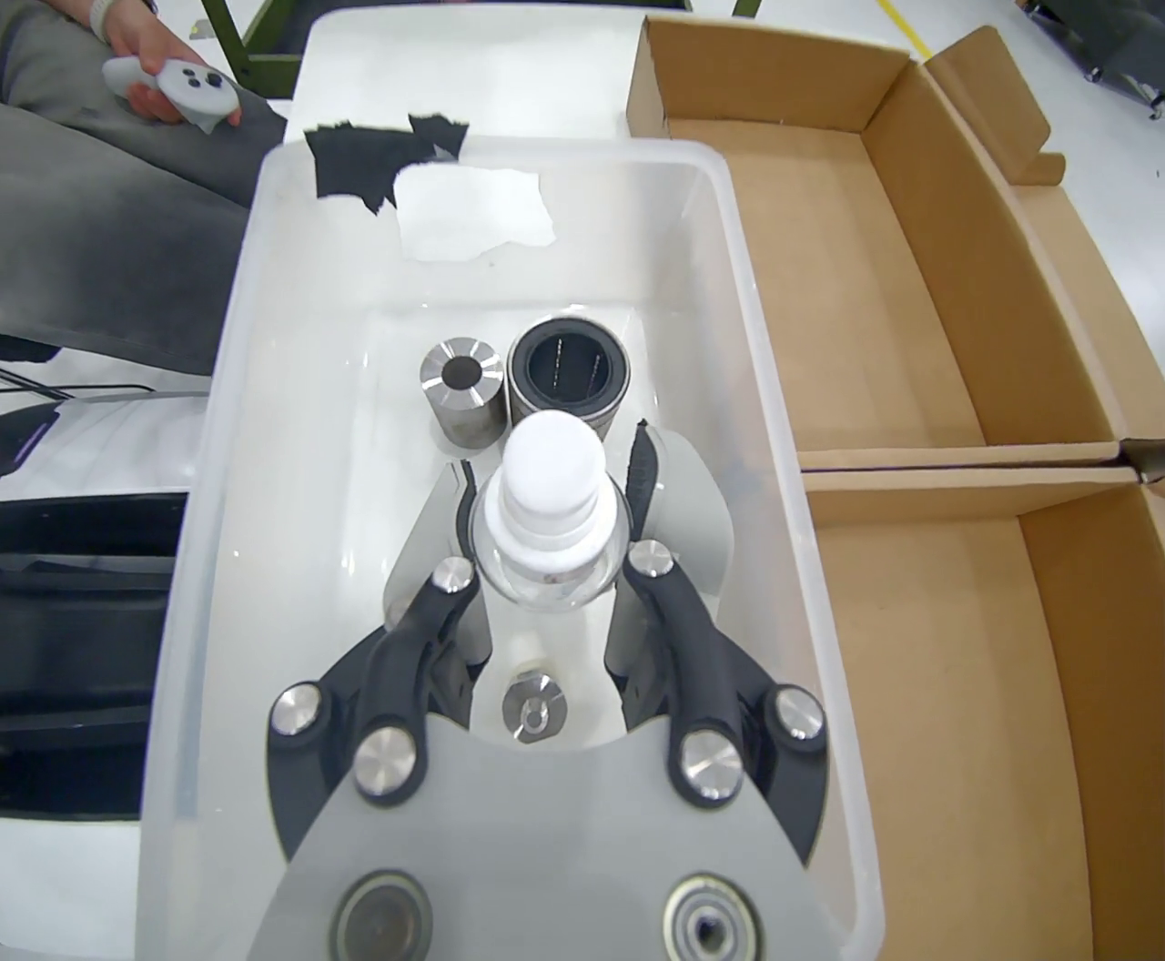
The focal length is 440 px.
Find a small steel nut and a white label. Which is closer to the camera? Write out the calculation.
Small steel nut: at (535, 712), depth: about 15.9 cm
White label: at (473, 213), depth: about 21.1 cm
Comparison: 15.9 < 21.1
Closer to the camera: small steel nut
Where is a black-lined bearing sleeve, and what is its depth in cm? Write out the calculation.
Position in the image: (571, 375)
Endpoints: (507, 361), (626, 386)
Apparent size = sqrt((626 - 507)^2 + (386 - 361)^2) = 122 px
True size: about 5.1 cm
Distance from the camera = focal length * true size / apparent size = 440 * 5.1 / 122 = 18.4 cm
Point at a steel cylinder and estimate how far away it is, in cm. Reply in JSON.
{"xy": [462, 387], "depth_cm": 19.8}
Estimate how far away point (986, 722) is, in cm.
21.0
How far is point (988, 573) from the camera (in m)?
0.236
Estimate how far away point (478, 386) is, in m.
0.199
